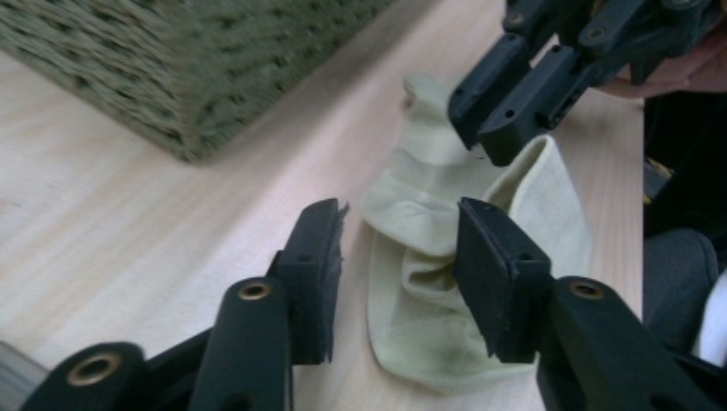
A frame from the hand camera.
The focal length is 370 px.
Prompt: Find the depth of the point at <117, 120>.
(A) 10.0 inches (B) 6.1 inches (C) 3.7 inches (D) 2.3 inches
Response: (B) 6.1 inches

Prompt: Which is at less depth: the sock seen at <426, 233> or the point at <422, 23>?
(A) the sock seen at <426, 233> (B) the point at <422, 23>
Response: (A) the sock seen at <426, 233>

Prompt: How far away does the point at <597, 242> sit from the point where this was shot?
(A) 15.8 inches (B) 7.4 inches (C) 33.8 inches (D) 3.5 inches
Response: (B) 7.4 inches

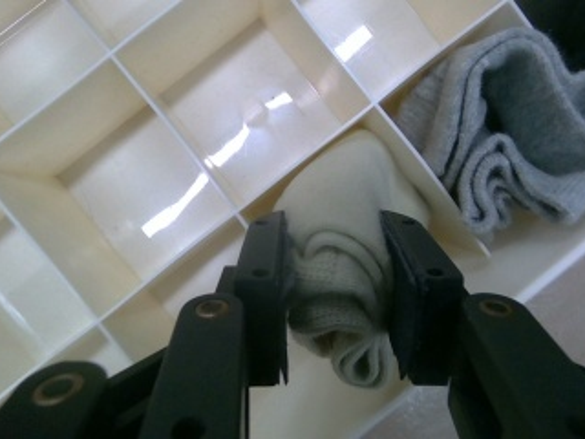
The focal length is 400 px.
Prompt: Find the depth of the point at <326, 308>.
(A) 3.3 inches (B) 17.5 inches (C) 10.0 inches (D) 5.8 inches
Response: (A) 3.3 inches

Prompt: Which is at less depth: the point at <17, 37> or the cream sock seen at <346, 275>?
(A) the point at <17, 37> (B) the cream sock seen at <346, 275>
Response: (B) the cream sock seen at <346, 275>

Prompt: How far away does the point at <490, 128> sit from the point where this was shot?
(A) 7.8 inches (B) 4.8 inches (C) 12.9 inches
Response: (B) 4.8 inches

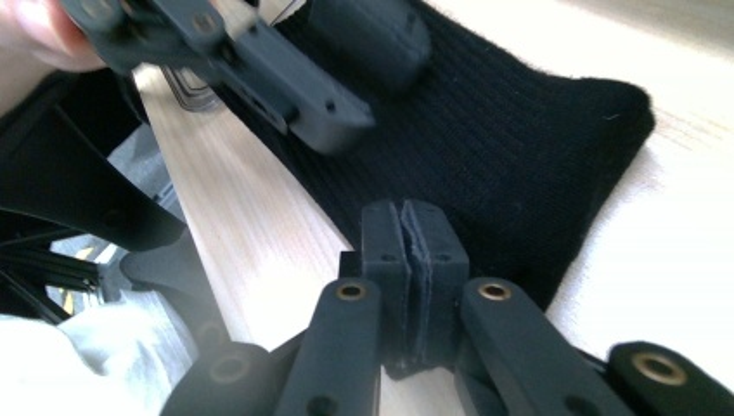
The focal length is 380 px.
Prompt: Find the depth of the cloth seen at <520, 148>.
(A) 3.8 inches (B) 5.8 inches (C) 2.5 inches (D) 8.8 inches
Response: (A) 3.8 inches

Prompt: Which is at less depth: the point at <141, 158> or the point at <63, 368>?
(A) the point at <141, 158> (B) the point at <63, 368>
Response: (B) the point at <63, 368>

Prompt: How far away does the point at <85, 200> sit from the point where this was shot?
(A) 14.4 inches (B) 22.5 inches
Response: (A) 14.4 inches

